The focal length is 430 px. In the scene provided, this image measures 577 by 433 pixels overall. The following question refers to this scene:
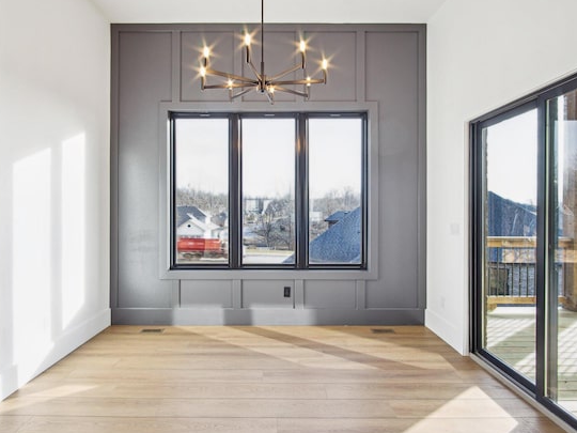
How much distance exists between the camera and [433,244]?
15.2 feet

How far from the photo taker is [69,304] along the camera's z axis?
379 centimetres

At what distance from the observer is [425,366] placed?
11.7 ft

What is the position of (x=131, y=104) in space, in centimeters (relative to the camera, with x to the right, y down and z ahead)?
(-173, -124, 469)

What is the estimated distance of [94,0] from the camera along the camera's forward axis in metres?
4.15

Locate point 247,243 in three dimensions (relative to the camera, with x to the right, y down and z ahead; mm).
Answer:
(-472, 305, 4912)

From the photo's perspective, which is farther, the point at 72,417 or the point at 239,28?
the point at 239,28

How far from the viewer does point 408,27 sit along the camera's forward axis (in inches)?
187

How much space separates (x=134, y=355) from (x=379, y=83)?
3.72 meters

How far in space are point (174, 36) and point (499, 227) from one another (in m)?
3.77

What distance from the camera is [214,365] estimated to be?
3554 mm

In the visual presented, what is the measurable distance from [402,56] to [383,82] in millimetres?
360

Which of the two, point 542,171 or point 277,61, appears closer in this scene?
point 542,171

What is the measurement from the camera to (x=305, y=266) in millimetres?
4892

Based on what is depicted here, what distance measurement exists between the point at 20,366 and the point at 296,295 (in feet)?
8.77

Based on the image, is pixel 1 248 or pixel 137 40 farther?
pixel 137 40

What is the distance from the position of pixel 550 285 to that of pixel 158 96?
4.04 meters

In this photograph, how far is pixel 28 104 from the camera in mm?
3139

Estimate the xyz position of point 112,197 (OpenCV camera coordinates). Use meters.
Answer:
(-1.93, -0.21, 4.67)

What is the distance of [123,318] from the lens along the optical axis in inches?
185

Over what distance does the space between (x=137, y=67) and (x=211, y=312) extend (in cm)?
282
